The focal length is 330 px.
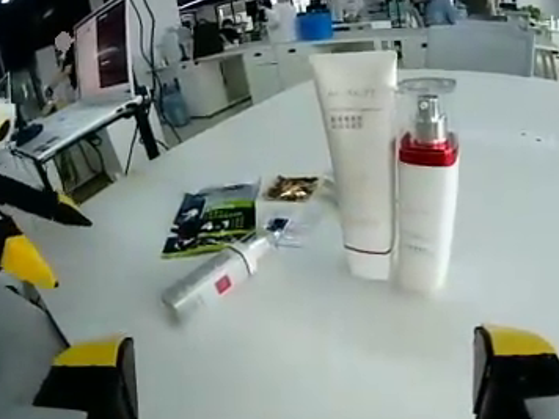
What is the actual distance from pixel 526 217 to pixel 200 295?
1.117 ft

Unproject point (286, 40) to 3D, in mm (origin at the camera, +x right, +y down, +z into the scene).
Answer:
(45, -1539, 2730)

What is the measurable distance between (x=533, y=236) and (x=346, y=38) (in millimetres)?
2642

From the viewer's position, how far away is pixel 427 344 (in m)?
0.21

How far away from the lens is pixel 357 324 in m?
0.24

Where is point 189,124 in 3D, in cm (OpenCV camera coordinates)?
(-106.9, -98.0, 369.1)

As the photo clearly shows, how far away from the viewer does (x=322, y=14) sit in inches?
99.01

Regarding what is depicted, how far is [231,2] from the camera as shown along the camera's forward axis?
4807 mm

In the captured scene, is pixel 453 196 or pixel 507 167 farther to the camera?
pixel 507 167

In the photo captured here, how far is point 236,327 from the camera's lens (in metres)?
0.26

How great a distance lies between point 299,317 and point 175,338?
0.359 ft

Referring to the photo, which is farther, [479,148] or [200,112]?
[200,112]

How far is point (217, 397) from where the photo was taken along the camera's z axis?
0.21 metres

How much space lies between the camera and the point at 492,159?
0.40m

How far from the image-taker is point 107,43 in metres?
0.62

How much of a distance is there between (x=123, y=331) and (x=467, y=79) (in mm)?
1002

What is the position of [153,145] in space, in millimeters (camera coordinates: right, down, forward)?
(-351, -173, 854)

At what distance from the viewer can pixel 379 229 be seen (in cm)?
24.6

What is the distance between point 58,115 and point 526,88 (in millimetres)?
1340

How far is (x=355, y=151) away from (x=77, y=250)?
0.42 metres

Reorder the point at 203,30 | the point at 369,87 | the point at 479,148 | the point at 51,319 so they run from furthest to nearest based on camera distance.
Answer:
the point at 203,30, the point at 479,148, the point at 51,319, the point at 369,87

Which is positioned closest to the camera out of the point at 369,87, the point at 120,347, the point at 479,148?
the point at 120,347

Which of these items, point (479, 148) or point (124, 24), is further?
point (124, 24)
